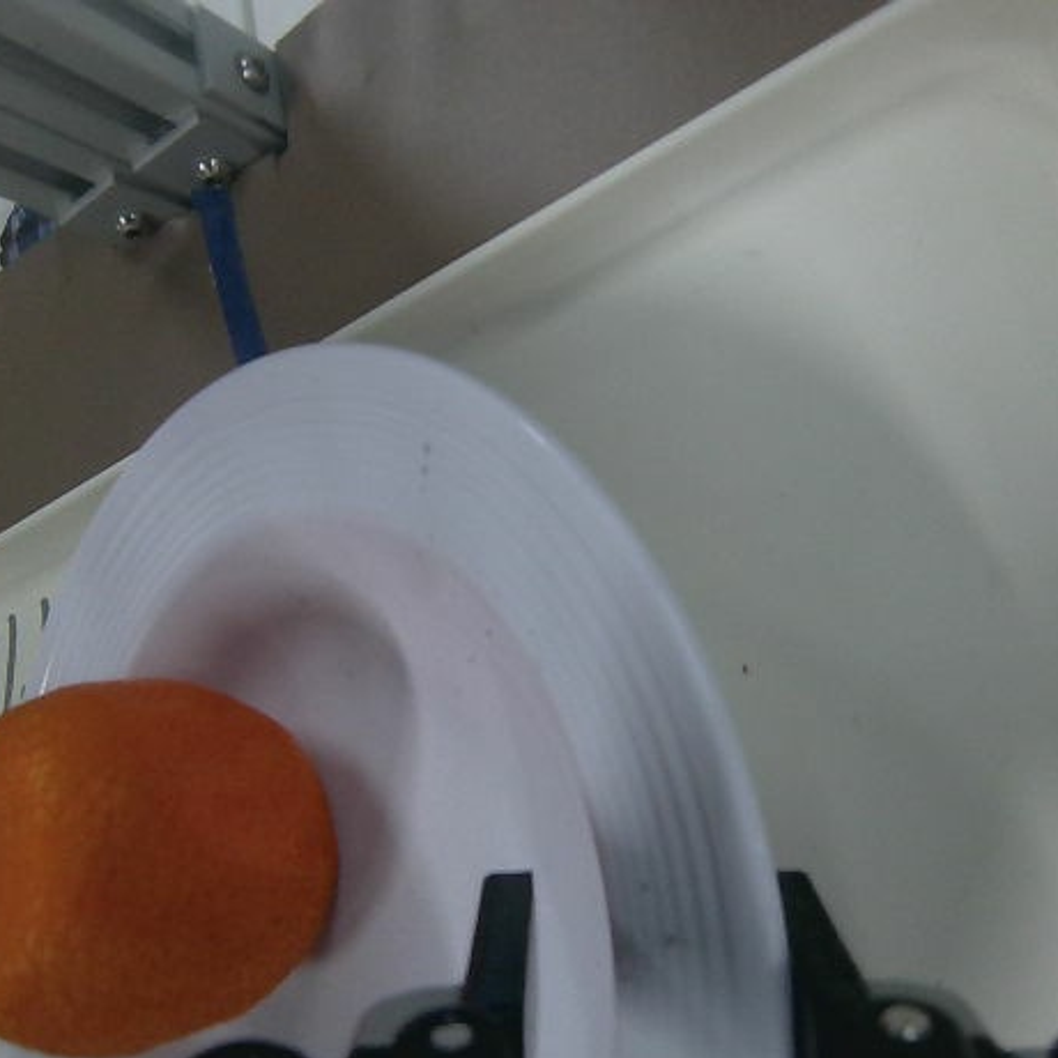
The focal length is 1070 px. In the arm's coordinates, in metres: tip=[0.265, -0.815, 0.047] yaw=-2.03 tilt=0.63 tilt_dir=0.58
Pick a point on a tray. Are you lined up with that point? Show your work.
Tray: at (914, 346)
Spot straight below the gripper: (742, 905)
Offset right in the image ≈ 0.040 m
Offset up in the image ≈ 0.095 m
Image right, in the arm's axes = (cos(yaw), sin(yaw)) = (cos(-2.03), sin(-2.03)) = (-0.443, -0.896)
Image up, in the arm's axes = (-sin(yaw), cos(yaw)) = (0.896, -0.443)
Move = offset right · image right + offset up · image up = 0.040 · (-0.443, -0.896) + 0.095 · (0.896, -0.443) = (0.067, -0.078) m
Goal = tip + move = (0.265, -0.815) + (0.067, -0.078) = (0.332, -0.893) m
Length of the move = √(0.067² + (-0.078)²) = 0.103 m
Lined up (within 0.02 m)? 0.103 ≥ 0.02, so no
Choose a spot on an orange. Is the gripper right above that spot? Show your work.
Orange: at (127, 861)
Spot straight below the gripper: (742, 905)
Offset right in the image ≈ -0.083 m
Offset up in the image ≈ 0.012 m
Image right, in the arm's axes = (cos(yaw), sin(yaw)) = (cos(-2.03), sin(-2.03)) = (-0.443, -0.896)
Image up, in the arm's axes = (-sin(yaw), cos(yaw)) = (0.896, -0.443)
Move = offset right · image right + offset up · image up = -0.083 · (-0.443, -0.896) + 0.012 · (0.896, -0.443) = (0.048, 0.069) m
Goal = tip + move = (0.265, -0.815) + (0.048, 0.069) = (0.313, -0.746) m
Length of the move = √(0.048² + 0.069²) = 0.084 m
Lined up (within 0.02 m)? 0.084 ≥ 0.02, so no
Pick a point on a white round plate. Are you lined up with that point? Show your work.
White round plate: at (346, 541)
Spot straight below the gripper: (742, 905)
Offset right in the image ≈ -0.053 m
Offset up in the image ≈ 0.066 m
Image right, in the arm's axes = (cos(yaw), sin(yaw)) = (cos(-2.03), sin(-2.03)) = (-0.443, -0.896)
Image up, in the arm's axes = (-sin(yaw), cos(yaw)) = (0.896, -0.443)
Move = offset right · image right + offset up · image up = -0.053 · (-0.443, -0.896) + 0.066 · (0.896, -0.443) = (0.083, 0.018) m
Goal = tip + move = (0.265, -0.815) + (0.083, 0.018) = (0.348, -0.797) m
Length of the move = √(0.083² + 0.018²) = 0.085 m
Lined up (within 0.02 m)? 0.085 ≥ 0.02, so no
